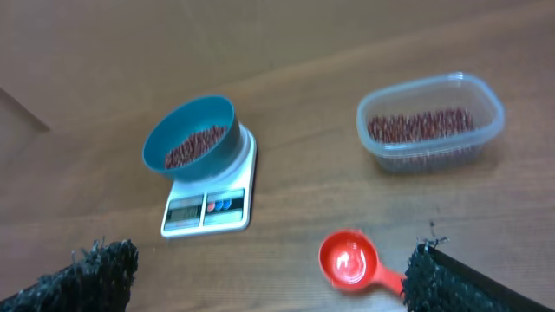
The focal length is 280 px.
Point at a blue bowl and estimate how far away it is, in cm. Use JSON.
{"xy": [209, 111], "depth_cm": 51.8}
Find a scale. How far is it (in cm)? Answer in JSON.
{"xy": [209, 202], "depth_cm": 45.1}
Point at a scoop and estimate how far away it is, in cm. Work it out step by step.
Location: (353, 269)
Edges: (339, 289), (376, 254)
Size in pixels = √((376 - 339)² + (289 - 254)²) = 51 px
True size ≈ 5.5 cm
Distance from the camera = focal length · true size / size in pixels = 280 · 5.5 / 51 = 30.2 cm
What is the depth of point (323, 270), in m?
0.307
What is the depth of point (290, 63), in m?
0.689
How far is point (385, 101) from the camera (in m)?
0.405
